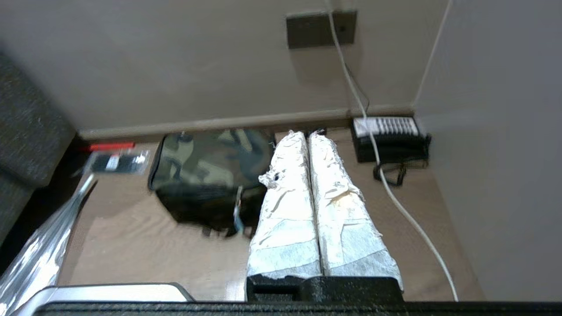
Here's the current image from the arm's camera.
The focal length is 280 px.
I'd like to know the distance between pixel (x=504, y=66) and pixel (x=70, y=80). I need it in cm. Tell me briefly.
Roughly 106.9 centimeters in a straight line.
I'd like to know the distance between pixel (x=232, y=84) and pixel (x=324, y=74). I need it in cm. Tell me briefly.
Roughly 27.3 centimeters in a straight line.
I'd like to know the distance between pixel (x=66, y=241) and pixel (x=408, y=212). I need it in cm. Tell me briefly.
Roughly 96.0 centimeters in a straight line.
